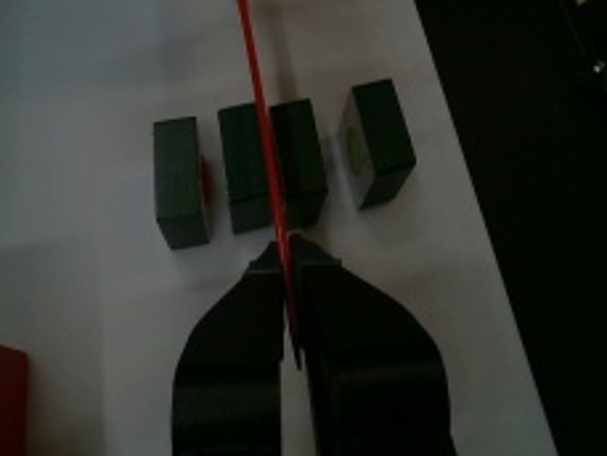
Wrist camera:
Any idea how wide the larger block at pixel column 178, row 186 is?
2.0 cm

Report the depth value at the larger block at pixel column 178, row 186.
17.2 cm

